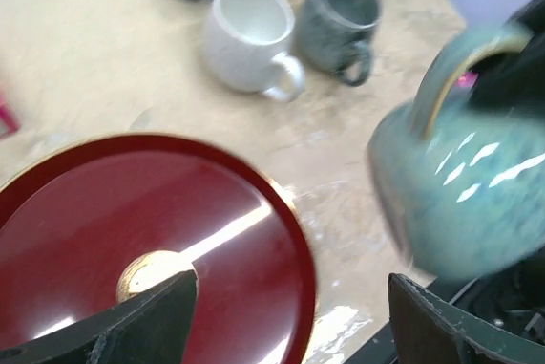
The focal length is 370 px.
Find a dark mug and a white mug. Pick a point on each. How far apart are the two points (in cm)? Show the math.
Dark mug: at (338, 18), depth ≈ 40.3 cm
White mug: at (246, 44), depth ≈ 35.7 cm
Difference across the image ≈ 10.4 cm
Depth difference = 40.3 - 35.7 = 4.6 cm
Distance = √(difference across the image² + depth difference²) = √(10.4² + 4.6²) = 11.4 cm
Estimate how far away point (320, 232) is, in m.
0.422
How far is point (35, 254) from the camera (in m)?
0.320
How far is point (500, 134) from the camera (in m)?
0.163
